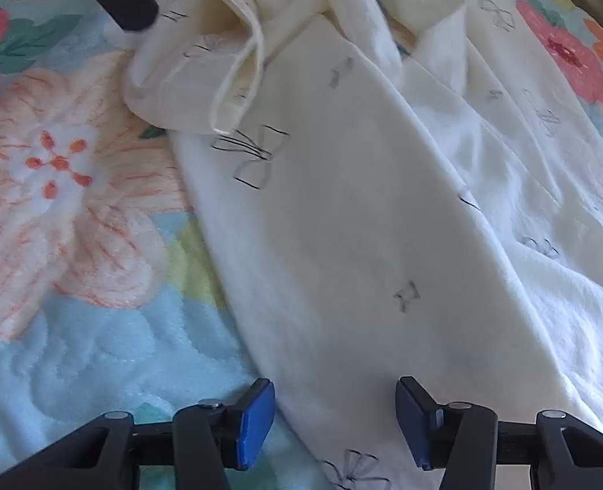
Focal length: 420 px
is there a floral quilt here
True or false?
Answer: True
